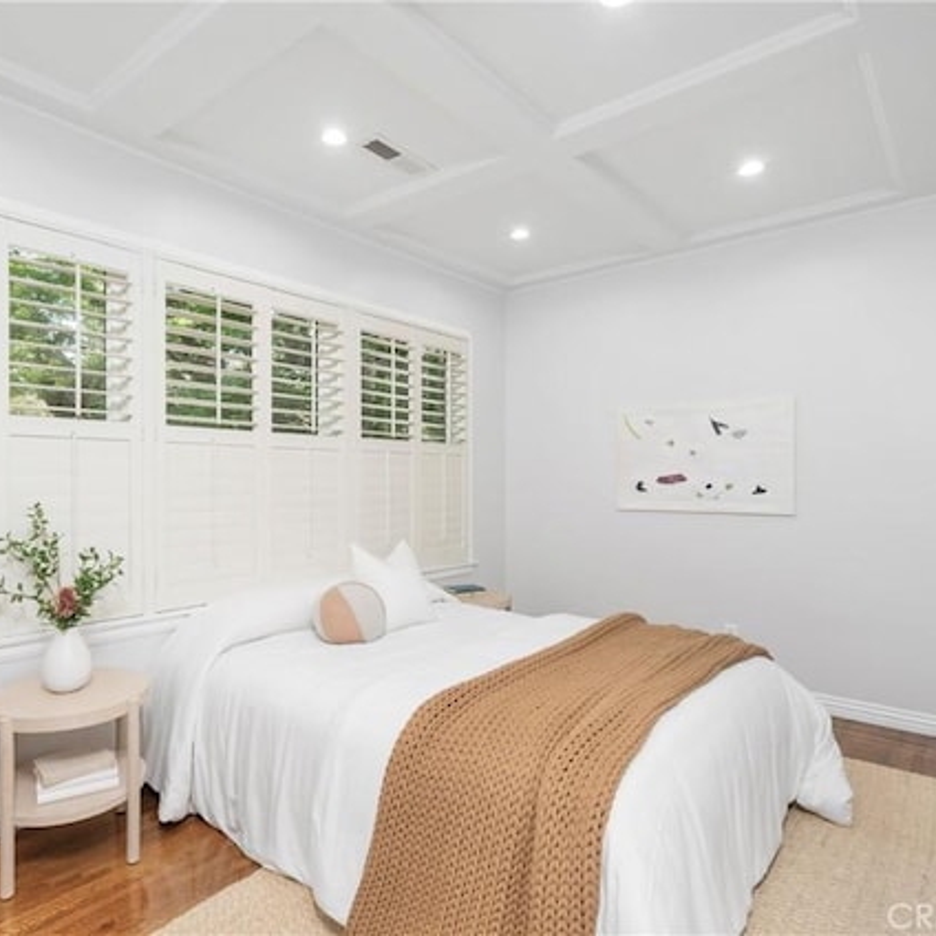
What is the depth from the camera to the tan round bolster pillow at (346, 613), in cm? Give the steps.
Edge pixels: (314, 614), (386, 614)
Actual size parallel to the image plane ≈ 30.1 cm
Apparent size = 386 - 314 = 72 px
Focal length ≈ 690 px
Depth = focal length × actual size / apparent size = 690 × 30.1 / 72 = 288.5 cm
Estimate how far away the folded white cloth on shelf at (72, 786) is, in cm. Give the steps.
Edge pixels: (35, 794), (119, 778)
Actual size parallel to the image plane ≈ 28.4 cm
Apparent size = √((119 - 35)² + (794 - 778)²) = 86 px
Depth = focal length × actual size / apparent size = 690 × 28.4 / 86 = 227.9 cm
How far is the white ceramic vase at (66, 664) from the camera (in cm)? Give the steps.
Edge pixels: (68, 628), (67, 693)
Actual size parallel to the image plane ≈ 22.4 cm
Apparent size = √((68 - 67)² + (693 - 628)²) = 65 px
Depth = focal length × actual size / apparent size = 690 × 22.4 / 65 = 237.8 cm
